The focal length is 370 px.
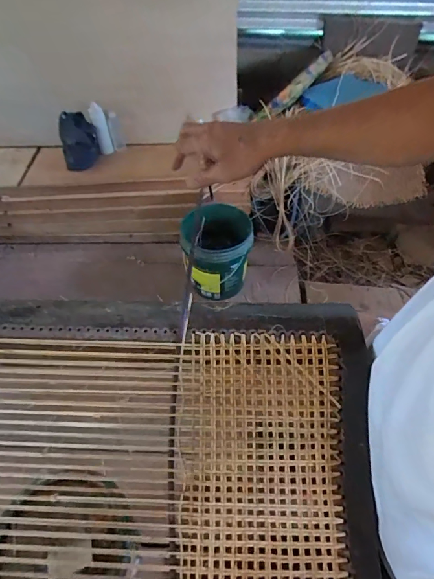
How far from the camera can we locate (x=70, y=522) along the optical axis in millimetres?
429

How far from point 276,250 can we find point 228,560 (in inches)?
56.19

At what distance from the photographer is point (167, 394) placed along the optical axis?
45.6 centimetres

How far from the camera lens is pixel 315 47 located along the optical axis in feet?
5.656

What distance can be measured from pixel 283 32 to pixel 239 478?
6.032 feet

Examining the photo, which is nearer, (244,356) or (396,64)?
(244,356)

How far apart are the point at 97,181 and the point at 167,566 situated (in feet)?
5.129

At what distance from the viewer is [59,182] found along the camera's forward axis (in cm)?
168.9

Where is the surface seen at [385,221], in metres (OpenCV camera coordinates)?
(0.837, -0.337, 1.839)

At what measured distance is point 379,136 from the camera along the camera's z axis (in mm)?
408

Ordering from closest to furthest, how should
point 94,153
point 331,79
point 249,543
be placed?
point 249,543 → point 331,79 → point 94,153

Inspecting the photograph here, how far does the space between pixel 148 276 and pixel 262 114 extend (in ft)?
2.697

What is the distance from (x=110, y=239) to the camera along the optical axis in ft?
5.904

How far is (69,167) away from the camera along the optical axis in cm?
170.0

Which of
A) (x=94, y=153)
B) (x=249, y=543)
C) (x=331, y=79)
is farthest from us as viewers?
(x=94, y=153)

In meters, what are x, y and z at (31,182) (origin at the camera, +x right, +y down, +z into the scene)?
(-0.857, -0.495, 1.703)

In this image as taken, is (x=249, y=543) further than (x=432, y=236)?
No

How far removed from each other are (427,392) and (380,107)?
11.75 inches

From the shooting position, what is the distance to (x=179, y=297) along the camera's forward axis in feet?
5.236

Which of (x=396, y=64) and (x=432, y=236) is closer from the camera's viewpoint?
(x=396, y=64)

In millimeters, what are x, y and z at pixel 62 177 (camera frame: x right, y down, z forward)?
(-703, -508, 1679)

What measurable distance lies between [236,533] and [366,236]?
1.686 m

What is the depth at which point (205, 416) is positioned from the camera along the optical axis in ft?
1.472
